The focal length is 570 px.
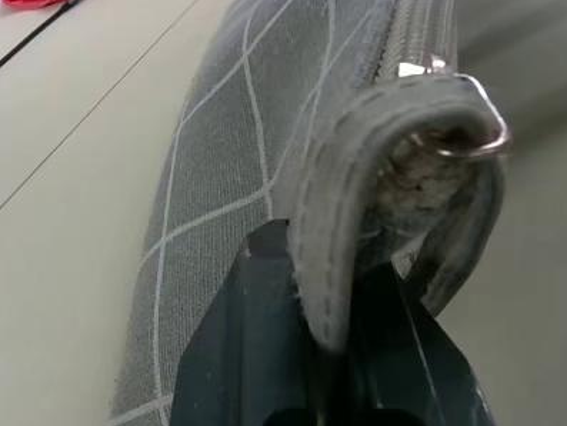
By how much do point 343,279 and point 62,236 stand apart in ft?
0.64

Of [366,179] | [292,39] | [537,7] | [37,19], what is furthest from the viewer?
[37,19]

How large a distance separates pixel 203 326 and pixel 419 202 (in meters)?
0.03

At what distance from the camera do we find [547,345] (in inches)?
4.41

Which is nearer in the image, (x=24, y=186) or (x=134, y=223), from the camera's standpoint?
(x=134, y=223)

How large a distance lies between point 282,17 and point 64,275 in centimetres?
12.5

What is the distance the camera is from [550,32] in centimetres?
17.9

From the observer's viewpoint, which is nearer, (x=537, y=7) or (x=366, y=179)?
(x=366, y=179)

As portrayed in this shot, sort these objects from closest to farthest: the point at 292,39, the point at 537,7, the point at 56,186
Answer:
1. the point at 292,39
2. the point at 537,7
3. the point at 56,186

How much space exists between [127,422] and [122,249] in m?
0.07

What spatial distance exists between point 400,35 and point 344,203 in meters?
0.04

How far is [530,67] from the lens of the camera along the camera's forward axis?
17.1cm

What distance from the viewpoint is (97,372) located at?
16.5cm

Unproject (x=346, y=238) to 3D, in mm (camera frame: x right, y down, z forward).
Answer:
(7, 3, 61)

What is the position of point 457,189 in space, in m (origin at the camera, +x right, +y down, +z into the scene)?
(0.020, -0.003, 0.065)

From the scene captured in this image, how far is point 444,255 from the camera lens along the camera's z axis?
0.07 meters

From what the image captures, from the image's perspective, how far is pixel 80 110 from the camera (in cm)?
31.9

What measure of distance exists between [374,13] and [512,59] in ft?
0.32

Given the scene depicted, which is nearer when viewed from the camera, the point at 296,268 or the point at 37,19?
the point at 296,268

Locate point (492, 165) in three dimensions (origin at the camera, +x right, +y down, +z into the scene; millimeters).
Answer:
(23, -5, 64)

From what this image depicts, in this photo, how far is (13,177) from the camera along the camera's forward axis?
11.74 inches

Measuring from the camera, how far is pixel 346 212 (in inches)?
2.38

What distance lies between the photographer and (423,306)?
2.66 inches
